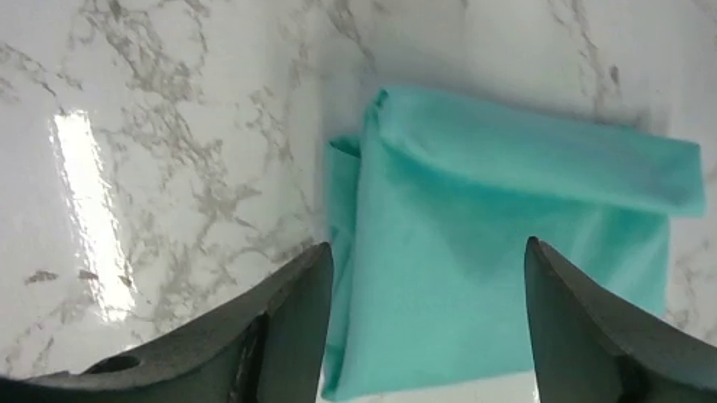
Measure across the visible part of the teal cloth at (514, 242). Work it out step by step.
Real size ~ 16.1 cm
Edge pixels: (512, 372), (517, 111)
Apparent size = sqrt((517 - 512)**2 + (372 - 111)**2) = 261 px
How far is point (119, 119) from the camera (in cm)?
28.1
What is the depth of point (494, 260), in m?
0.326
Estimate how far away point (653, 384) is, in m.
0.063
